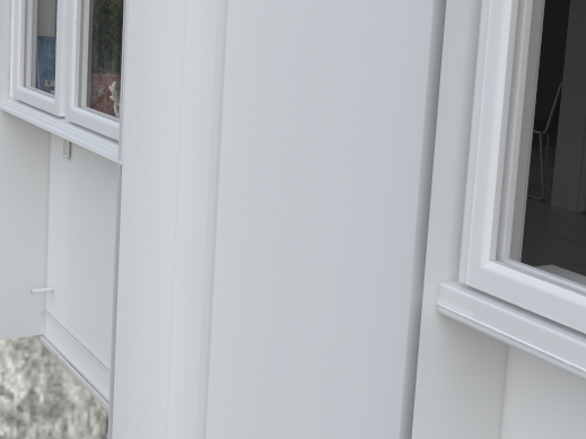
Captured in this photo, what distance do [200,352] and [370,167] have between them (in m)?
0.81

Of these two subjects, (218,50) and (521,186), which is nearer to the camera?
(521,186)

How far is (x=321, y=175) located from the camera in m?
1.97

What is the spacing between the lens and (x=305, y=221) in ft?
6.66

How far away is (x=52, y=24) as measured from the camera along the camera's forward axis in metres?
2.96

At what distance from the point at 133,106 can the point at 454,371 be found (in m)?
1.17

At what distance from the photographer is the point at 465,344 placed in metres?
1.50

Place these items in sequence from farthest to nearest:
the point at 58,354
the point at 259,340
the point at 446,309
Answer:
1. the point at 58,354
2. the point at 259,340
3. the point at 446,309

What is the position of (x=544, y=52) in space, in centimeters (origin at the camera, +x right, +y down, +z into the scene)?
(252, -167, 987)

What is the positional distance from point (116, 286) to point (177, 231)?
0.20 m

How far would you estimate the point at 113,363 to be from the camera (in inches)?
99.5

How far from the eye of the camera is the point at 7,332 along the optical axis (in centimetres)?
347

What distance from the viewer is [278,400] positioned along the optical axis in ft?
7.12

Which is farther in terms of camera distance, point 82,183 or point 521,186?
point 82,183

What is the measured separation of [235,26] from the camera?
87.8 inches

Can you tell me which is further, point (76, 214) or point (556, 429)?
point (76, 214)

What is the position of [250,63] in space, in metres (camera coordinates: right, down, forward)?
(-0.09, -0.34, 2.18)

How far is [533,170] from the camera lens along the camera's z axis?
7.65 metres

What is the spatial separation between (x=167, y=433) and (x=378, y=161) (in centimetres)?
114

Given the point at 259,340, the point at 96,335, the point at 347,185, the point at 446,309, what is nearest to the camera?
the point at 446,309

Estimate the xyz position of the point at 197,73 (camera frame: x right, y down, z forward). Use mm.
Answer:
(-226, -344, 2349)

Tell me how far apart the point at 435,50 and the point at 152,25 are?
3.67 feet

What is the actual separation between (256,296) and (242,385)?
0.74 ft
